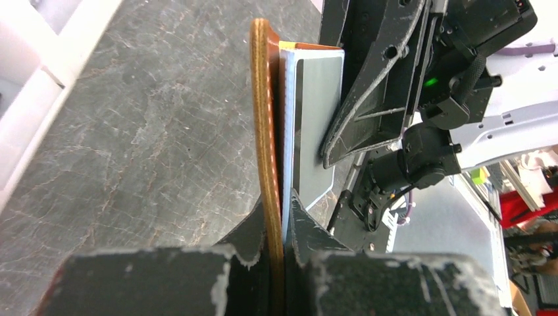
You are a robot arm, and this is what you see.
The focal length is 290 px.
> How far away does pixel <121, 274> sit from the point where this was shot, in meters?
Depth: 0.032 m.
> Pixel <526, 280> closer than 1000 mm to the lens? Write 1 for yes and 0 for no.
0
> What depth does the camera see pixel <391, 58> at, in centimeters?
I'd say 17.0 cm.
